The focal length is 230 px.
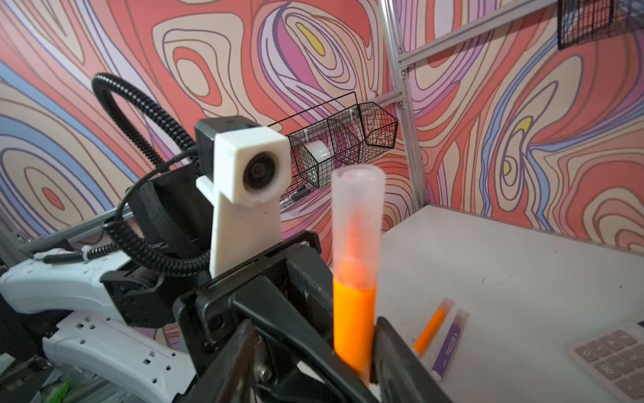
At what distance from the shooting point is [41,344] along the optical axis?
267 mm

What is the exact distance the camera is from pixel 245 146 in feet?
0.319

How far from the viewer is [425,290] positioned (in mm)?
519

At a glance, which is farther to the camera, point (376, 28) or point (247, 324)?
point (376, 28)

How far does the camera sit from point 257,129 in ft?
0.372

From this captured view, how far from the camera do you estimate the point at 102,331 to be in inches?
11.75

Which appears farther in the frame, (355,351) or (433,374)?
(433,374)

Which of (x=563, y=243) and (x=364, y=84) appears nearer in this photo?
(x=563, y=243)

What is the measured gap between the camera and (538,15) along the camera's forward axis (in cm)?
46.6

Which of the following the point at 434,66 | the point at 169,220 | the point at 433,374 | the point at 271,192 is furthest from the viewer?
the point at 434,66

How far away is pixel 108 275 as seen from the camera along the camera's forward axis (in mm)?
214

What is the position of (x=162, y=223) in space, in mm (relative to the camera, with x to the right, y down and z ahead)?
(-118, 15, 161)

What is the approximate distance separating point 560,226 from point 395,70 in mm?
574

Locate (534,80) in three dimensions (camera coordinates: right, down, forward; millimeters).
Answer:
(449, -240, 508)

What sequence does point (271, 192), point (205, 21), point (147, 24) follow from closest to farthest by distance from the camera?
point (271, 192)
point (147, 24)
point (205, 21)

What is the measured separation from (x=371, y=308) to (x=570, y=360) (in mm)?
456

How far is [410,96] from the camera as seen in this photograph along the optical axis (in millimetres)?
765

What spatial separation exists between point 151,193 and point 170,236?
0.104 ft

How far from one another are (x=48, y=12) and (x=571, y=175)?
42.50 inches

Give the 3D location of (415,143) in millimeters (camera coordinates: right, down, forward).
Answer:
(323, -188, 812)

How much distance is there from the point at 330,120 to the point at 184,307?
1.935 ft

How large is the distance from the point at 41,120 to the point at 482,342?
0.896 metres

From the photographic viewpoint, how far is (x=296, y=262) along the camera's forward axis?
0.135 m
